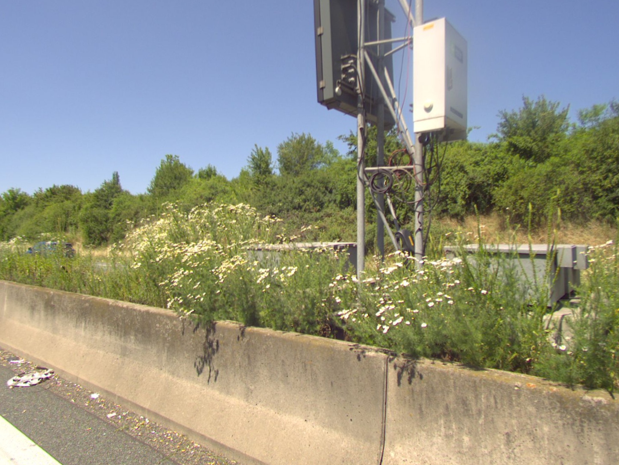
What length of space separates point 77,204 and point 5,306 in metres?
58.5

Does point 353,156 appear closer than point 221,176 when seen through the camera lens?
Yes

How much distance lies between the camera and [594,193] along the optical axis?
2362cm

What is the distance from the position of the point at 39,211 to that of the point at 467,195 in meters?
61.7

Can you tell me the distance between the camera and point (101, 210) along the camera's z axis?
161 ft

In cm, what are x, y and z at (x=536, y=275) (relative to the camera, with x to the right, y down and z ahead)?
(117, 22, 235)

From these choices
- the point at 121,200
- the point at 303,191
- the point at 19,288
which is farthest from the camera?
the point at 121,200

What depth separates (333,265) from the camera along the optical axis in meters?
2.92

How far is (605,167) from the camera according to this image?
898 inches

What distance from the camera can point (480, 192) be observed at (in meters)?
27.5

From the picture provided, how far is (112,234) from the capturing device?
47.8 meters

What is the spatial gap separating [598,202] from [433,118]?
2468 cm

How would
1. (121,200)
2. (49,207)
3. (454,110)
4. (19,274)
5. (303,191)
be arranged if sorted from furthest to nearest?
(49,207) > (121,200) > (303,191) > (19,274) > (454,110)

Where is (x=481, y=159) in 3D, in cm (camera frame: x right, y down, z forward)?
(1041, -434, 2726)

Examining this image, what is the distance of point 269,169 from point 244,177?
675 cm

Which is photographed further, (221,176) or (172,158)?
(172,158)

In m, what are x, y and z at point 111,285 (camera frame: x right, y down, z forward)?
(-2.38, 0.62, 4.93)

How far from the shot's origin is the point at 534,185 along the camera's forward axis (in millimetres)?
23805

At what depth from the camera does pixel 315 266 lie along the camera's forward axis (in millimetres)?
3159

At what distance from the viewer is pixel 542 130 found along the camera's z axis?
25920 millimetres

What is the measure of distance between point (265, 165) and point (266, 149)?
1.95m

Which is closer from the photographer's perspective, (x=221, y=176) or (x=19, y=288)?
(x=19, y=288)

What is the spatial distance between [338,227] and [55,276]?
989 inches
